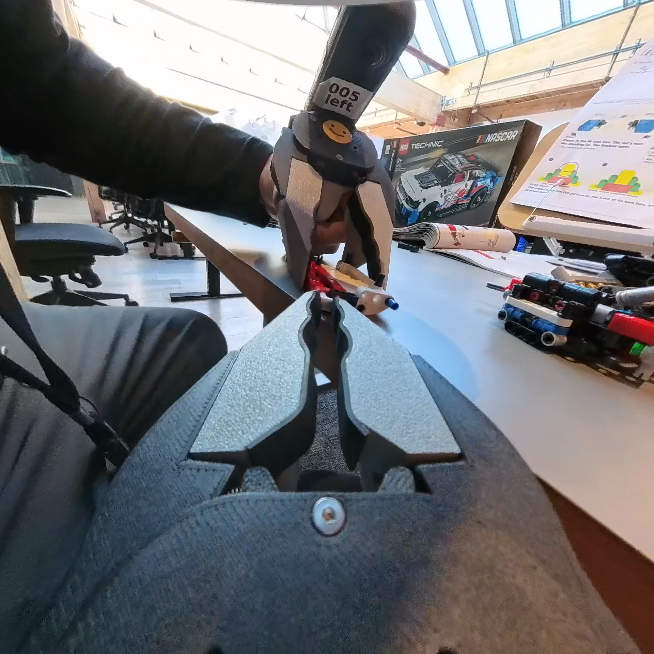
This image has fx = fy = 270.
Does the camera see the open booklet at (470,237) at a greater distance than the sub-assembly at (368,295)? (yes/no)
Yes

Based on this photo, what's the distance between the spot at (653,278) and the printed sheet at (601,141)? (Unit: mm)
540

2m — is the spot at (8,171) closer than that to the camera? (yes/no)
No

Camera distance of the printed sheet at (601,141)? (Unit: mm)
497

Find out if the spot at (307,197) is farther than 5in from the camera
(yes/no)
Yes

